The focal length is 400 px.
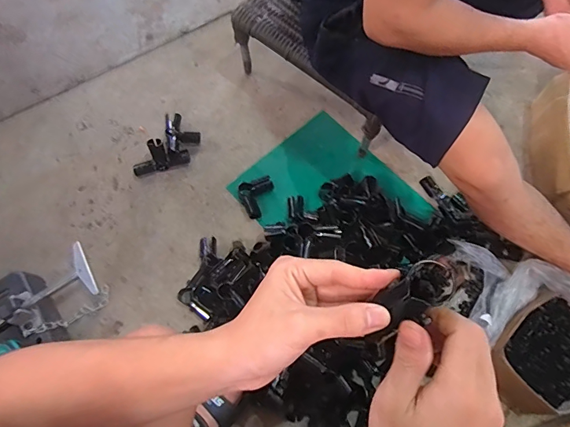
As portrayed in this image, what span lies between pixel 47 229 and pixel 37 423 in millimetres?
650

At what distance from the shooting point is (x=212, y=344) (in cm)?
31.5

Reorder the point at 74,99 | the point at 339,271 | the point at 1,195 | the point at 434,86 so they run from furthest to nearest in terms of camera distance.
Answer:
the point at 74,99
the point at 1,195
the point at 434,86
the point at 339,271

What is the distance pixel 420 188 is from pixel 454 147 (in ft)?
1.050

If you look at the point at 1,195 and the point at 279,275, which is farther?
the point at 1,195

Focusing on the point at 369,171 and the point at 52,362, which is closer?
the point at 52,362

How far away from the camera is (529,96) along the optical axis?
1023 millimetres

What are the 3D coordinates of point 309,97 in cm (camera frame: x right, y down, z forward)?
(6.4, -30.0, 102.7)

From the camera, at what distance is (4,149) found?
941 millimetres

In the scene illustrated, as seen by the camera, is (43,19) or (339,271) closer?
(339,271)

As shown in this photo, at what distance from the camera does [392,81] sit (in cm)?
66.4

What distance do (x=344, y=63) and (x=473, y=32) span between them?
211 millimetres

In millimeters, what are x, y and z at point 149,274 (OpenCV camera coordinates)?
(-285, 125, 845)

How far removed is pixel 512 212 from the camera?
26.11 inches

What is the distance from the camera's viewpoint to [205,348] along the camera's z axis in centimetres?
31.5

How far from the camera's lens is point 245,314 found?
32.4cm

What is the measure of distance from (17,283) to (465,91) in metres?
0.872

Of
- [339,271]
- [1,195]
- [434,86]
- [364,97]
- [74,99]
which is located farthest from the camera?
[74,99]

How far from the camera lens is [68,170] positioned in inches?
35.66

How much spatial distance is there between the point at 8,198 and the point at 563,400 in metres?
1.176

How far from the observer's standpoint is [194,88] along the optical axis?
1.009 metres

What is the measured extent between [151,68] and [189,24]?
0.171 m

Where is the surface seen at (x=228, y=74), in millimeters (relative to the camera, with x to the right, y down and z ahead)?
(-149, -365, 1030)
